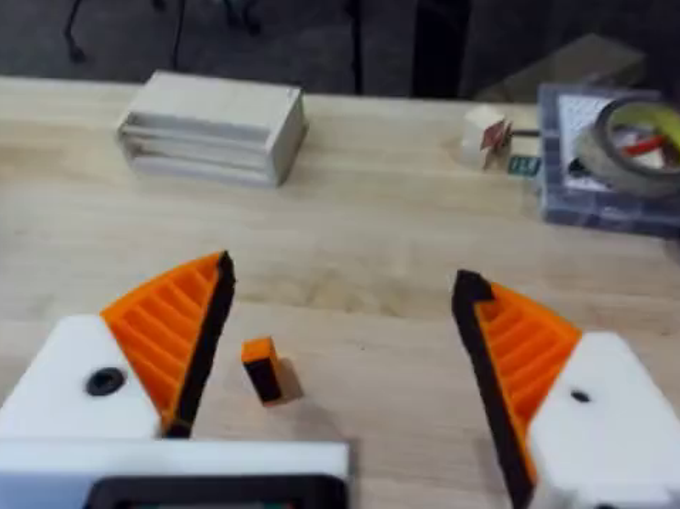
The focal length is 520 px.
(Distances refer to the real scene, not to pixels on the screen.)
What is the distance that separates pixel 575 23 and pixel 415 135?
2.156 meters

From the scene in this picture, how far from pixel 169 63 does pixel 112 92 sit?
175.4 centimetres

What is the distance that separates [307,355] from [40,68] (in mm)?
2447

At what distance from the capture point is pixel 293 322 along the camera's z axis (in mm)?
463

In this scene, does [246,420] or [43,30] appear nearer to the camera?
[246,420]

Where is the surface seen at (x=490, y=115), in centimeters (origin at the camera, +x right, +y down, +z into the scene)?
(15.4, -14.3, 53.2)

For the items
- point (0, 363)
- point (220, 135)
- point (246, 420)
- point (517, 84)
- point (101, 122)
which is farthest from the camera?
point (517, 84)

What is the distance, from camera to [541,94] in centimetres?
58.8

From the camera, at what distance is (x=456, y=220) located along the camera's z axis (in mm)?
526

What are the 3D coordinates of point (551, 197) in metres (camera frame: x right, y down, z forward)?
(0.203, -0.055, 0.499)

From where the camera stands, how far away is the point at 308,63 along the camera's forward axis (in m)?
2.215

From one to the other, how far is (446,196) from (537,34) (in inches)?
82.22

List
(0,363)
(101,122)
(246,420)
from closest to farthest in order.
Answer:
1. (246,420)
2. (0,363)
3. (101,122)

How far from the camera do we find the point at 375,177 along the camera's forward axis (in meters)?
0.567

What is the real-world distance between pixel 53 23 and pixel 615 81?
2.555 m

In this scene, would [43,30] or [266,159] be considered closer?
[266,159]

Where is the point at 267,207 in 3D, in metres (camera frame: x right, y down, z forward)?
(-0.077, -0.050, 0.547)

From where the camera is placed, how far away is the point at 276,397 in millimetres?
407

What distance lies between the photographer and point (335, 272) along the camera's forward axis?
49.3 cm

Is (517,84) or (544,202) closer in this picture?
(544,202)

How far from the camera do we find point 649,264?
48.4 cm

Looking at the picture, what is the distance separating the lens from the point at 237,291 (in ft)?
1.595

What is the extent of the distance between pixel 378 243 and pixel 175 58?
2019 millimetres
